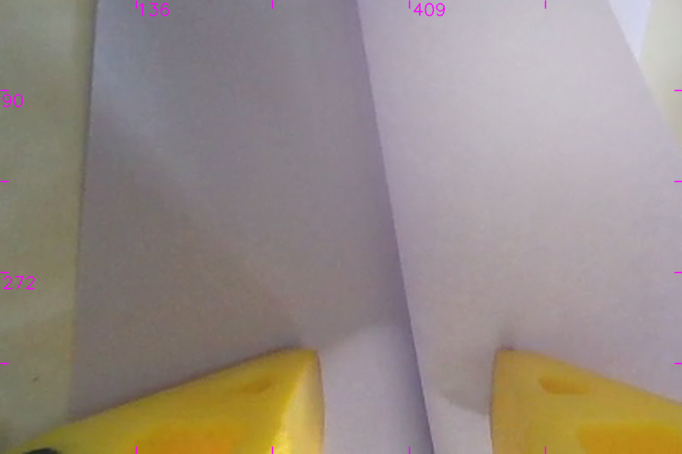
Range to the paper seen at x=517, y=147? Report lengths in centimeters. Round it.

8 centimeters

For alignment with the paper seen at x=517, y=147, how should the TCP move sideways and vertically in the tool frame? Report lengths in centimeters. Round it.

right: 1 centimeter; up: 4 centimeters

